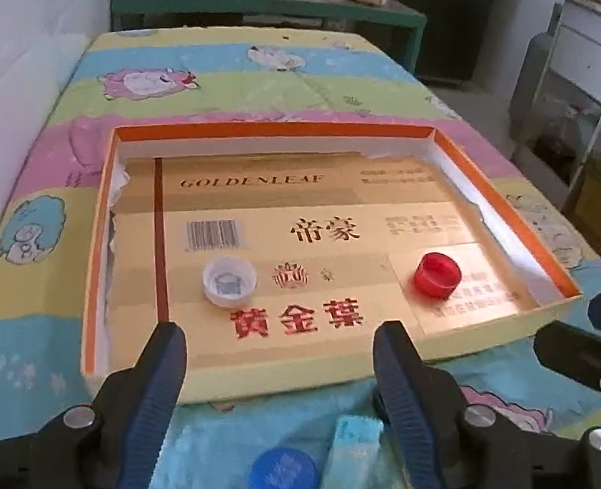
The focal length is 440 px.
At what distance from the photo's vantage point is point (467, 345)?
0.234 meters

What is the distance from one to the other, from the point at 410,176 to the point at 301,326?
199 millimetres

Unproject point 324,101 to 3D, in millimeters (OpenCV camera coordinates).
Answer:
(29, -167, 494)

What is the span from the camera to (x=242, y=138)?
36.2 cm

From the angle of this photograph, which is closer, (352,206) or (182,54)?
(352,206)

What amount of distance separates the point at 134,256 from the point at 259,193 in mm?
112

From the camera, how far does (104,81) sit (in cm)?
47.8

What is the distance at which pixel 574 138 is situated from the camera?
1.365 meters

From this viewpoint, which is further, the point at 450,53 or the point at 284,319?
the point at 450,53

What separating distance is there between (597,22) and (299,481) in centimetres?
151.7

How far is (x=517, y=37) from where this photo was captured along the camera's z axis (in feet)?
6.460

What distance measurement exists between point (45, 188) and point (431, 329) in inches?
11.94

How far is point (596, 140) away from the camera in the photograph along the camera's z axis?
1.169 m

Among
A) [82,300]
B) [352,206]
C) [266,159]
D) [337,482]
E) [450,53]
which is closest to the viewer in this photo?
[337,482]

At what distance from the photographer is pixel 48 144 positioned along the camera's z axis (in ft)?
1.166

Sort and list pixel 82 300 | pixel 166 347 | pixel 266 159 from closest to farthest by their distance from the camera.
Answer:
pixel 166 347
pixel 82 300
pixel 266 159

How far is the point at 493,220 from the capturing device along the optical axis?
13.31 inches

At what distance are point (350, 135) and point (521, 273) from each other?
0.629 ft

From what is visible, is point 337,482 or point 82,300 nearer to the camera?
point 337,482

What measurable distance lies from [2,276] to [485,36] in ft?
8.606

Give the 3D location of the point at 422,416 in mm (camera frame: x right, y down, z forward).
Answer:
(25, 35, 82)

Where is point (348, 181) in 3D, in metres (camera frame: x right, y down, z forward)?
(0.040, -0.052, 0.361)

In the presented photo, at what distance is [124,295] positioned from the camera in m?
0.238
